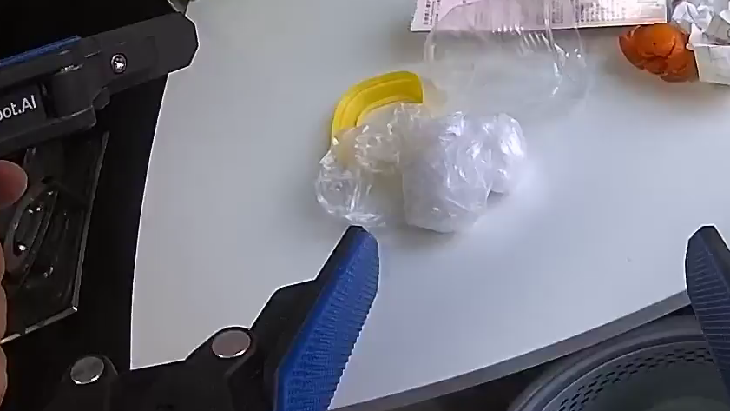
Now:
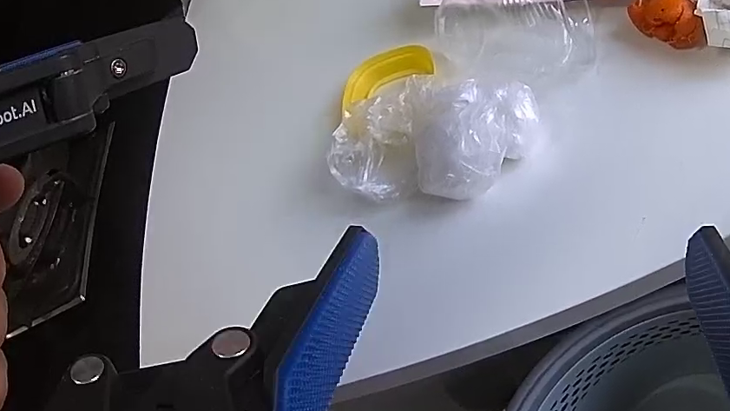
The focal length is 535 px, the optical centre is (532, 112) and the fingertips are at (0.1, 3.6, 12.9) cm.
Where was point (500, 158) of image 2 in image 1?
[486, 192]
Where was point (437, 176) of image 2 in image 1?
[423, 210]
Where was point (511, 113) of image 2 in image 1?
[498, 148]
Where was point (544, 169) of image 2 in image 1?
[531, 202]
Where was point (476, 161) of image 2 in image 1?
[461, 196]
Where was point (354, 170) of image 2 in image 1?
[342, 198]
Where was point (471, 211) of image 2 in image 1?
[457, 243]
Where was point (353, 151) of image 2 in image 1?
[341, 179]
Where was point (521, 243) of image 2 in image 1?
[506, 277]
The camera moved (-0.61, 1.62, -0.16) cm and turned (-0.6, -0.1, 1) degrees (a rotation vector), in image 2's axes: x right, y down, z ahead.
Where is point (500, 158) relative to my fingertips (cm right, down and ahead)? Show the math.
In image 1: (486, 192)
Lens distortion: small
With the camera's turn undone = (486, 192) rotated by (0.6, 0.1, -1) degrees = (488, 187)
Disparity in y = 187 - 158 = 29 px
Pixels from centre = 187 - 112 = 75 px
Depth = (focal length * move down - pixels from centre * move ahead) / disparity = (535 * 1.62 - 75 * (-0.16)) / 29 = (866.7 - (-12)) / 29 = 878.7 / 29 = 30.3 cm
Right of the camera = (x - centre x) * depth / focal length = (500 - 532) * 30.3 / 535 = -1.8 cm
Down from the camera = (y - centre y) * depth / focal length = (158 - 112) * 30.3 / 535 = 2.6 cm
From the fingertips = (right, down, depth) - fingertips = (-1.8, 2.6, 30.3) - (0.1, 3.6, 12.9) = (-1.9, -1.0, 17.4) cm
Between the fingers? no
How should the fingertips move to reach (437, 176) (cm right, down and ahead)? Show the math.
In image 1: (423, 210)
Lens distortion: small
With the camera's turn undone = (423, 210) rotated by (0.6, 0.1, -1) degrees = (426, 206)
Disparity in y = 206 - 176 = 30 px
Pixels from centre = 206 - 112 = 94 px
Depth = (focal length * move down - pixels from centre * move ahead) / disparity = (535 * 1.62 - 94 * (-0.16)) / 30 = (866.7 - (-15.04)) / 30 = 881.74 / 30 = 29.4 cm
Right of the camera = (x - centre x) * depth / focal length = (437 - 532) * 29.4 / 535 = -5.2 cm
Down from the camera = (y - centre y) * depth / focal length = (176 - 112) * 29.4 / 535 = 3.5 cm
From the fingertips = (right, down, depth) - fingertips = (-5.2, 3.5, 29.4) - (0.1, 3.6, 12.9) = (-5.3, -0.1, 16.5) cm
Between the fingers? no
